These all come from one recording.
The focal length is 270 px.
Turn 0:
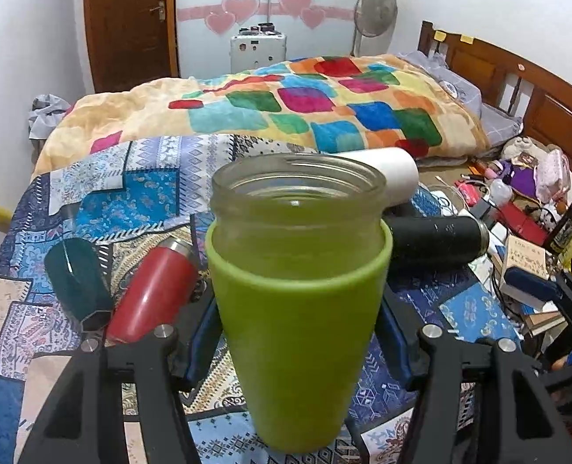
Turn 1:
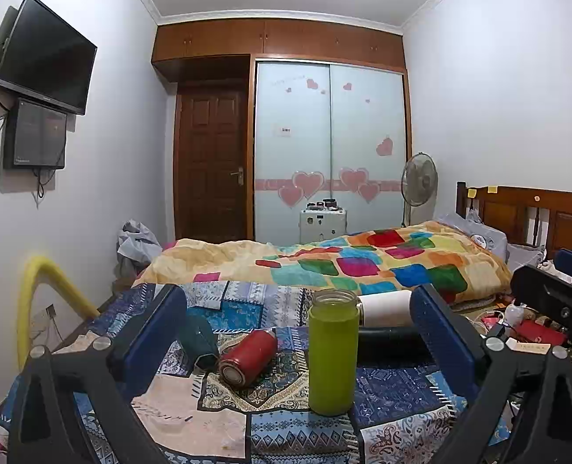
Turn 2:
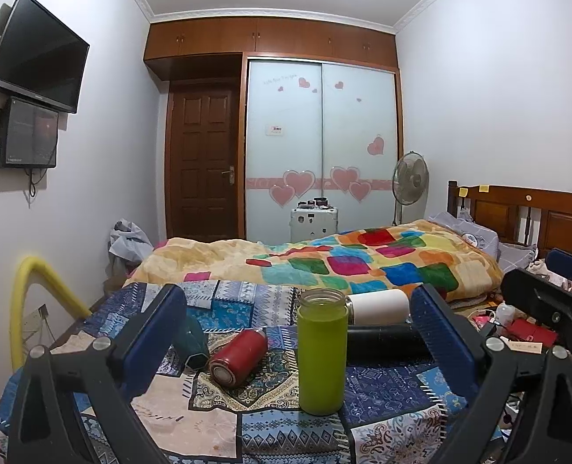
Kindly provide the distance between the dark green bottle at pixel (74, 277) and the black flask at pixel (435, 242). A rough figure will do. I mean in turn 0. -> 376mm
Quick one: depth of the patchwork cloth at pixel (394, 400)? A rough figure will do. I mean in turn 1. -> 314mm
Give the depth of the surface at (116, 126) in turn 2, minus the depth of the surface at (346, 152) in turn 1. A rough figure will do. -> -604mm
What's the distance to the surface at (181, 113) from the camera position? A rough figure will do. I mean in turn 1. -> 2705mm
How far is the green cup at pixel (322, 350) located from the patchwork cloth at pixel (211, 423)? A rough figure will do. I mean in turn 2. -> 186mm
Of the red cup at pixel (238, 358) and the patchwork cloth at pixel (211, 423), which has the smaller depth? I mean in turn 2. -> the patchwork cloth
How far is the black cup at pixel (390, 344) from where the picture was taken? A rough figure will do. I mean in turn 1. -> 406mm
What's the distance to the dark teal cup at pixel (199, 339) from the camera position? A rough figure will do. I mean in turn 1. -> 423mm
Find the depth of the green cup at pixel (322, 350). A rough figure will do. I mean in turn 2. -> 290mm
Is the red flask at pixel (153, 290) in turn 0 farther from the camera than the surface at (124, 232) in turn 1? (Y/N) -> N
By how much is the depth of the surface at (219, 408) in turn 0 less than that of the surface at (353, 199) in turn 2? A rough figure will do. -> 2242mm
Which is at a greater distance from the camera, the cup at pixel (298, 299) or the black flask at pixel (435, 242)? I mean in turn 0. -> the black flask
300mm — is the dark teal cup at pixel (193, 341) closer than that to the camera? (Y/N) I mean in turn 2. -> N
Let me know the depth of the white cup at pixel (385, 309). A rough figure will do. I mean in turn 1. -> 499mm
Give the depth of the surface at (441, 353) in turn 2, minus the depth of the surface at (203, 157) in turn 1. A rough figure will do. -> -2740mm
